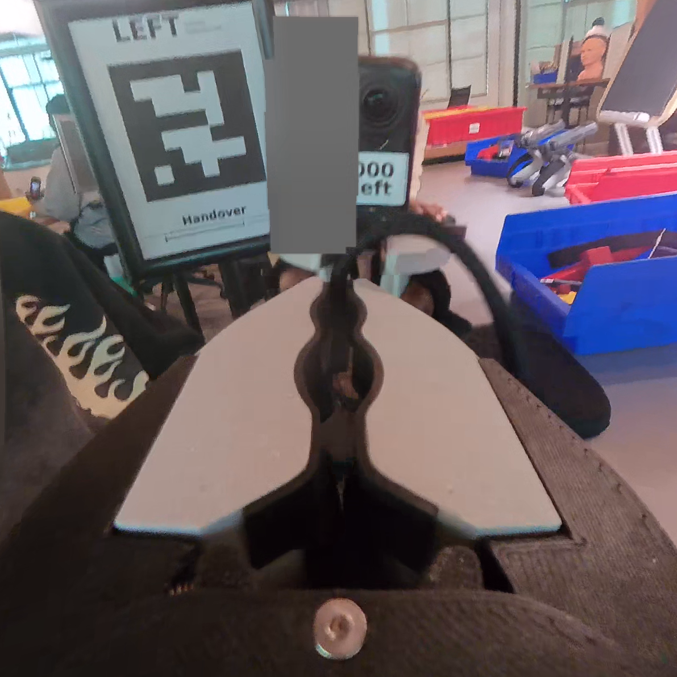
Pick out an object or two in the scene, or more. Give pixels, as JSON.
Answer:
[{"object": "black cable", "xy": [473, 269]}]

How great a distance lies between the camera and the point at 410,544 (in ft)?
0.238

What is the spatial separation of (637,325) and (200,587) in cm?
50.1

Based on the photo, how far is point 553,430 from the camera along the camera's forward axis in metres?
0.081

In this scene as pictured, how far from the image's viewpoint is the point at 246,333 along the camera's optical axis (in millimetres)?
102

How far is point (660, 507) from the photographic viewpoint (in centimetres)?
31.0

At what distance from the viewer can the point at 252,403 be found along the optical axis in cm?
8.5

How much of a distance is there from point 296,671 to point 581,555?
4.0 cm

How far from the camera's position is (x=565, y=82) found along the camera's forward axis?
12.286ft

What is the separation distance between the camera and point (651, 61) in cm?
108.1

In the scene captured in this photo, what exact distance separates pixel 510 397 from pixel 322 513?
25.5 centimetres

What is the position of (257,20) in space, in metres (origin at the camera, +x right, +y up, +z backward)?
(-0.096, 0.373, -0.514)

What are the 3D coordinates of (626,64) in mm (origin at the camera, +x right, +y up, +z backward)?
(765, 733, -1179)

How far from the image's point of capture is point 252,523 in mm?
68
